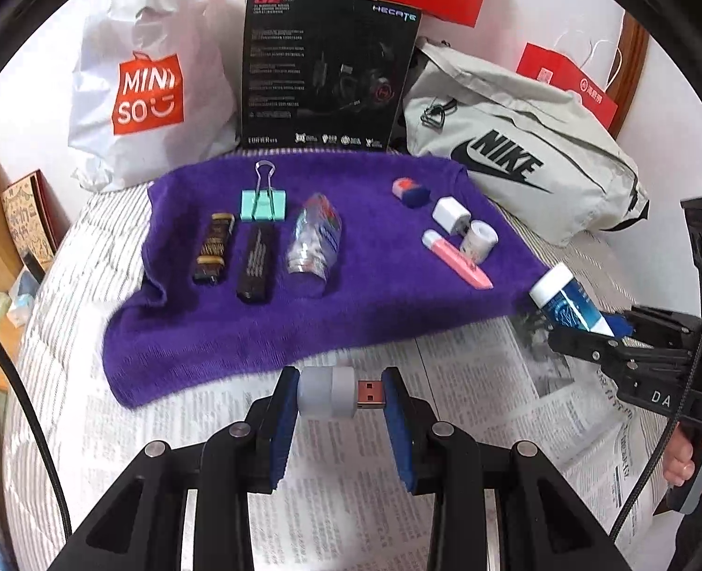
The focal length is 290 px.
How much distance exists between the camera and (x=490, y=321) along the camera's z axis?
0.229 metres

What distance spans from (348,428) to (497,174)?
0.351 meters

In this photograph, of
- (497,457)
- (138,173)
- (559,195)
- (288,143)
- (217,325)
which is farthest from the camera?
(288,143)

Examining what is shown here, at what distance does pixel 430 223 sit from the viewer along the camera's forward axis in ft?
0.959

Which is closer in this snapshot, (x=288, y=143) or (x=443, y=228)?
(x=443, y=228)

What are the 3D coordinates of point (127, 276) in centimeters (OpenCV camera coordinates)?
(-19.7, -1.1, 19.8)

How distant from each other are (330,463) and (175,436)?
9.6 centimetres

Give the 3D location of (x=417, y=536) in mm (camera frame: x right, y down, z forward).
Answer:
(40, 142, 114)

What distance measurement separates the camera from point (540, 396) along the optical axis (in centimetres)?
18.8

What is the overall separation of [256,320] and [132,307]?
0.274ft

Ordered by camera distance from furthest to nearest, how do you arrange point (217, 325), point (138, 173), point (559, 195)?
1. point (559, 195)
2. point (138, 173)
3. point (217, 325)

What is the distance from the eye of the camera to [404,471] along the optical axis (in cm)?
6.8

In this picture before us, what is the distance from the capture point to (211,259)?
205 millimetres

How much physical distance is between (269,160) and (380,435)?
10.76 inches

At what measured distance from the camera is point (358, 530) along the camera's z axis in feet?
0.378

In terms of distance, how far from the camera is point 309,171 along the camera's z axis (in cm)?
29.4

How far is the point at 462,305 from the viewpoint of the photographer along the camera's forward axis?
0.194 meters

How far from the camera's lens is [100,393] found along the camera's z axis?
131mm

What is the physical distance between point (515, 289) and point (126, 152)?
42.0 cm

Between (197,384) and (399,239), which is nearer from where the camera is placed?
(197,384)

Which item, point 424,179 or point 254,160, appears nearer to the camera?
point 254,160

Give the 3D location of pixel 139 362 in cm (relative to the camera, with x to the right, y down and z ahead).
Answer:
(-12.4, 4.4, 12.9)

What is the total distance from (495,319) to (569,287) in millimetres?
87
